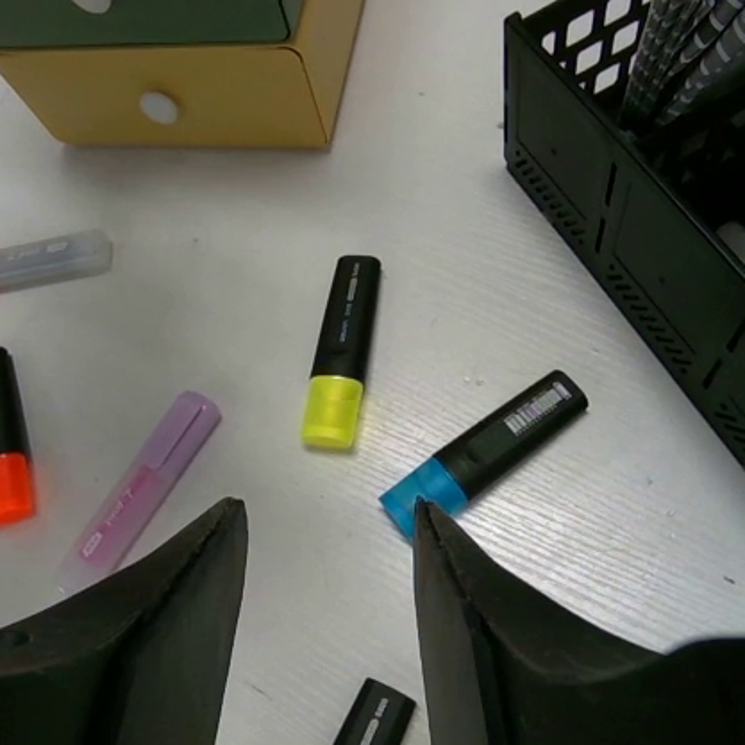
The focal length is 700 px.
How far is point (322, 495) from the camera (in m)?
0.341
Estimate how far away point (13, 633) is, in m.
0.080
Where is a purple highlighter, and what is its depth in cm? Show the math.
Position in the image: (192, 418)
Edge pixels: (118, 484), (154, 510)
Apparent span = √((154 - 118)² + (510 - 484)²) = 44 px
True span ≈ 2.2 cm
Distance from the camera = focal length × true span / apparent span = 700 × 2.2 / 44 = 35.0 cm
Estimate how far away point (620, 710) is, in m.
0.044
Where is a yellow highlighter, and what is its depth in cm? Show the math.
Position in the image: (351, 311)
Edge pixels: (319, 348), (368, 356)
Apparent span = √((368 - 319)² + (356 - 348)²) = 50 px
True span ≈ 2.5 cm
Distance from the camera = focal length × true span / apparent span = 700 × 2.5 / 50 = 35.0 cm
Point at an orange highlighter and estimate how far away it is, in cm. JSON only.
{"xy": [2, 454], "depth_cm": 36.7}
